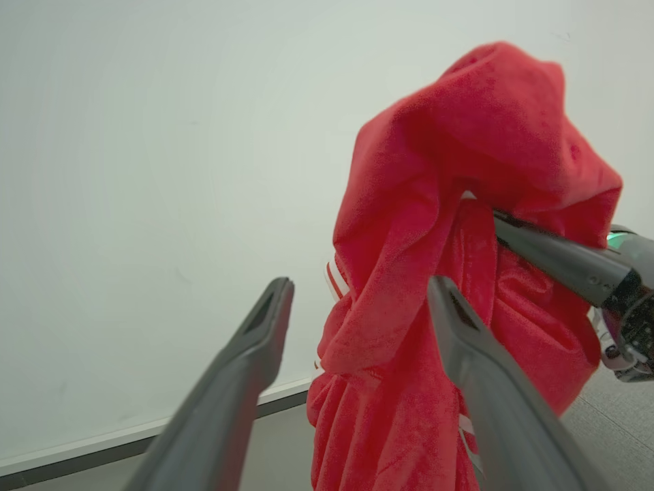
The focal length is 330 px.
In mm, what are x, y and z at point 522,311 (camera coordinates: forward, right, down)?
(160, 100, 34)

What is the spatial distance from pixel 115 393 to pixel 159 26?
587mm

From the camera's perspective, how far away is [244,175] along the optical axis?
1.837ft

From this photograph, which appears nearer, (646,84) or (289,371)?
(289,371)

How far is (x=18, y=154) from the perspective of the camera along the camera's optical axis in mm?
442

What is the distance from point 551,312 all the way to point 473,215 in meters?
0.07

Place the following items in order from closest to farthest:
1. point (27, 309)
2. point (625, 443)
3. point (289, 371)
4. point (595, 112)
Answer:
point (625, 443) → point (27, 309) → point (289, 371) → point (595, 112)

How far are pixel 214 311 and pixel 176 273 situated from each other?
99mm

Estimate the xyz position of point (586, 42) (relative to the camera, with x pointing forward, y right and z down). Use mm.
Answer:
(746, 625, -493)

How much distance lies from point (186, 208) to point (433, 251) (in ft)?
1.57

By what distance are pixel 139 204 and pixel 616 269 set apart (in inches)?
22.08

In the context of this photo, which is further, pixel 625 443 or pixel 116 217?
pixel 116 217

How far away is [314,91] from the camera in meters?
0.56

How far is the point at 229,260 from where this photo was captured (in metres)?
0.59

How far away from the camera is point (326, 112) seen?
57.9cm

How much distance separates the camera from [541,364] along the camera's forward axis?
0.481 ft

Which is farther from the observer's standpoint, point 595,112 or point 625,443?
point 595,112

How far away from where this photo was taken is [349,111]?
0.59 metres

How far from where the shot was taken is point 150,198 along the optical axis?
51.8 cm

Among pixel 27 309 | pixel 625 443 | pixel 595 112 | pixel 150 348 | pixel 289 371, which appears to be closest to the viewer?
pixel 625 443

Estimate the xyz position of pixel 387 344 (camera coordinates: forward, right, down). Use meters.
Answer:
(0.158, 0.030, 0.048)

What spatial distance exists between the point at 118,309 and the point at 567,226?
2.001ft

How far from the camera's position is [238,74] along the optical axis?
0.51 m
